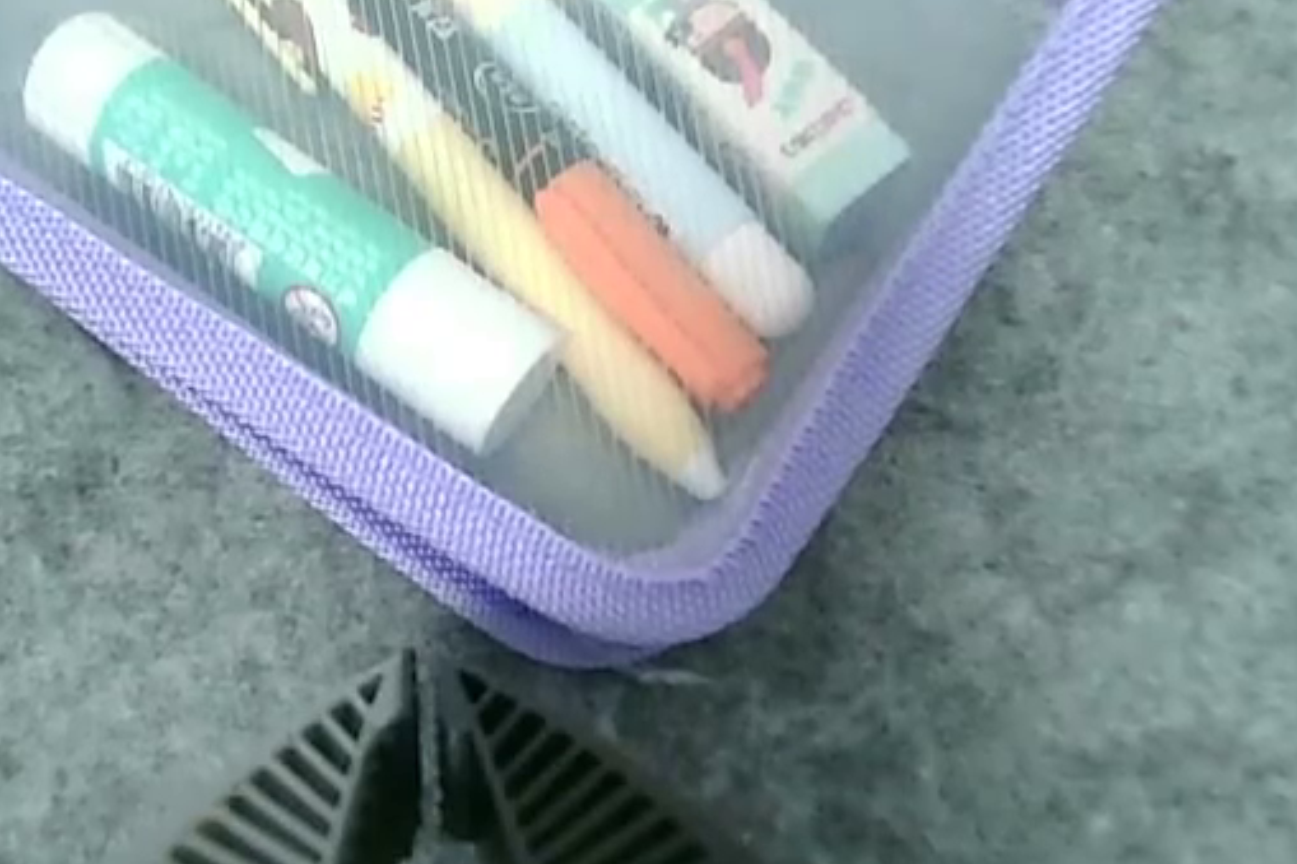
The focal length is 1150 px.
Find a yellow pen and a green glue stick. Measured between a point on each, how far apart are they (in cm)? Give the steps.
Yellow pen: at (544, 299), depth ≈ 16.9 cm
Green glue stick: at (289, 233), depth ≈ 16.1 cm
Gap in the image plane ≈ 3.7 cm
Depth gap = 16.9 − 16.1 = 0.8 cm
Distance = √(gap in the image plane² + depth gap²) = √(3.7² + 0.8²) = 3.8 cm
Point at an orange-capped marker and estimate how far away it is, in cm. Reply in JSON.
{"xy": [658, 281], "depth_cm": 16.8}
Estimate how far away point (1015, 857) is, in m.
0.148
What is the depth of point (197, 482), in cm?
16.4
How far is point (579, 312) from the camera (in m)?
0.168
